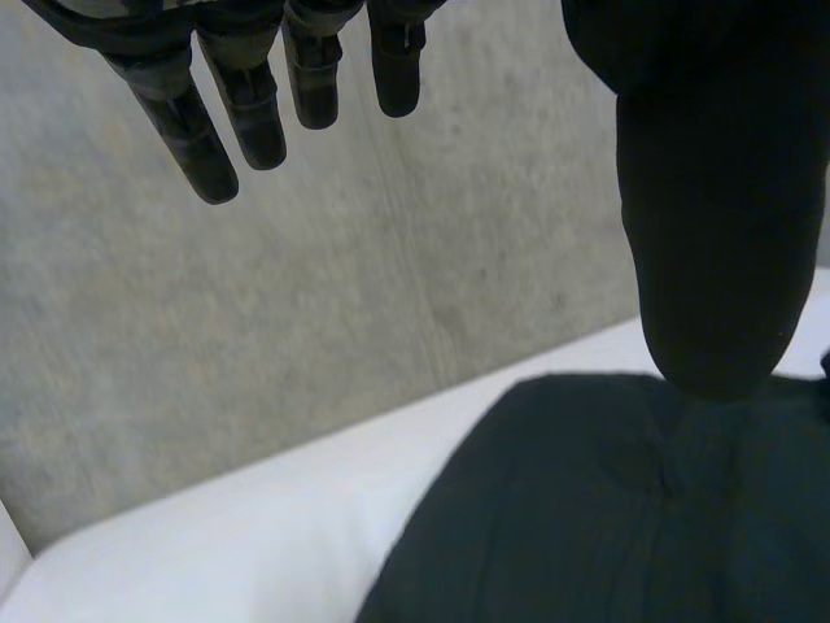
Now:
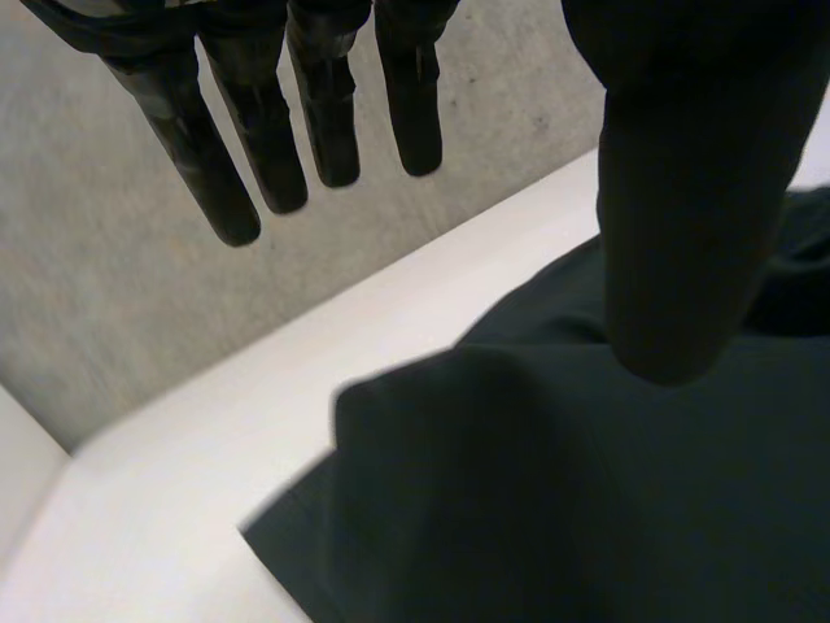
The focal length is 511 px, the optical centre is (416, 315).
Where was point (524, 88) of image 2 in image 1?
[548, 269]
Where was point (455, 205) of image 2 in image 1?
[468, 363]
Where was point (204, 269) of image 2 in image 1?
[217, 388]
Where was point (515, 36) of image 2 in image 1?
[547, 224]
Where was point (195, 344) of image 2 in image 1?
[190, 458]
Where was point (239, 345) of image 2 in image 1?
[233, 466]
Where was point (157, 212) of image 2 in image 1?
[187, 329]
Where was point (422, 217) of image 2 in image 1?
[434, 369]
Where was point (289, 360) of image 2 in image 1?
[283, 499]
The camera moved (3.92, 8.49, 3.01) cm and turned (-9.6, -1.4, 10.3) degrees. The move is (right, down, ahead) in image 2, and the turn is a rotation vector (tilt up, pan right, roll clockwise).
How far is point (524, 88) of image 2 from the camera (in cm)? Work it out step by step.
Match in image 1: (548, 269)
Lens distortion: small
With the camera's turn undone = (548, 269) rotated by (9.6, 1.4, -10.3) degrees = (547, 155)
Parallax in y = 155 − 88 = 67 px
Pixels from centre = 155 − 315 = -160 px
Depth = (focal length × move down − pixels from centre × move ahead) / parallax = (511 × 8.49 − (-160) × 3.01) / 67 = (4338.39 − (-481.6)) / 67 = 4819.99 / 67 = 71.9 cm
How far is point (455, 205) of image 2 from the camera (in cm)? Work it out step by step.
Match in image 1: (468, 363)
Lens distortion: small
With the camera's turn undone = (468, 363) rotated by (9.6, 1.4, -10.3) degrees = (481, 266)
Parallax in y = 266 − 205 = 61 px
Pixels from centre = 266 − 315 = -49 px
Depth = (focal length × move down − pixels from centre × move ahead) / parallax = (511 × 8.49 − (-49) × 3.01) / 61 = (4338.39 − (-147.49)) / 61 = 4485.88 / 61 = 73.5 cm
